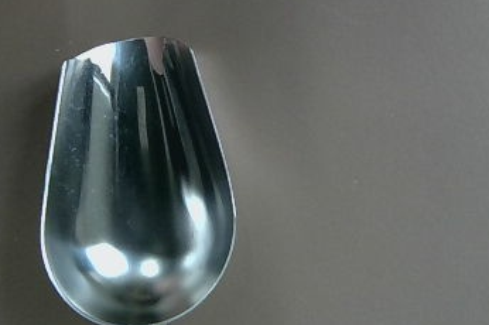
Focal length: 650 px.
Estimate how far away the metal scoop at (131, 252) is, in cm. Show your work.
Physical size: about 9.3 cm
Opposite edges: (43, 252), (229, 252)
Apparent size = 229 - 43 = 186 px
Depth = focal length * physical size / apparent size = 650 * 9.3 / 186 = 32.5 cm
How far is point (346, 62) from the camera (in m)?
0.345
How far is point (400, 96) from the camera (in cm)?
34.3
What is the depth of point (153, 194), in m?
0.338
